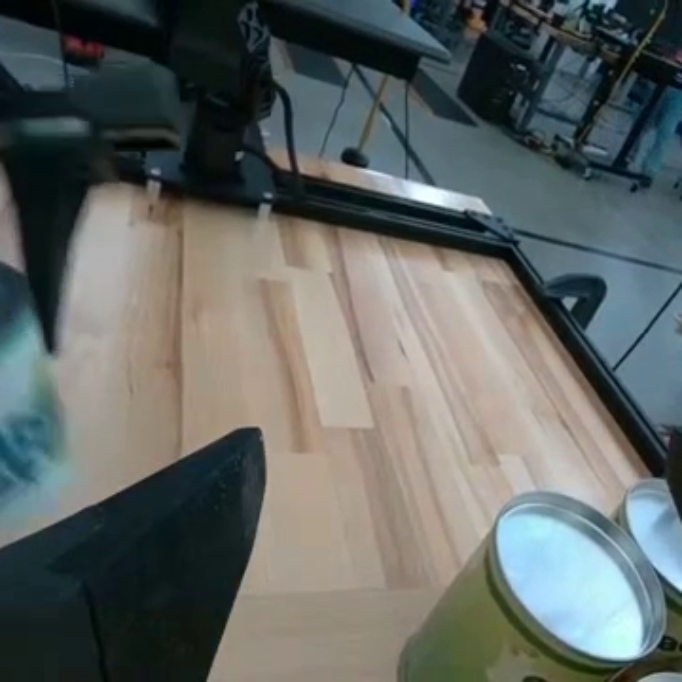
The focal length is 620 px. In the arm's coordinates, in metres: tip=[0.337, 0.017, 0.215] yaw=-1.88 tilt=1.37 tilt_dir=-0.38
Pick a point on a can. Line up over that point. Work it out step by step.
Can: pixel (550, 612)
Spot straight below the gripper: below the picture
Error right in the picture ≈ 0.067 m
Error up in the picture ≈ 0.038 m
Picture right, in the arm's axes = (cos(yaw), sin(yaw)) = (cos(-1.88), sin(-1.88)) = (-0.304, -0.953)
Picture up, in the arm's axes = (-sin(yaw), cos(yaw)) = (0.953, -0.304)
Move = error right × picture right + error up × picture up = 0.067 × (-0.304, -0.953) + 0.038 × (0.953, -0.304) = (0.016, -0.075) m
New position = tip + move = (0.337, 0.017) + (0.016, -0.075) = (0.353, -0.058) m
Distance to move = √(0.016² + (-0.075)²) = 0.077 m
Lined up before moving (within 0.02 m)? 0.077 ≥ 0.02, so no
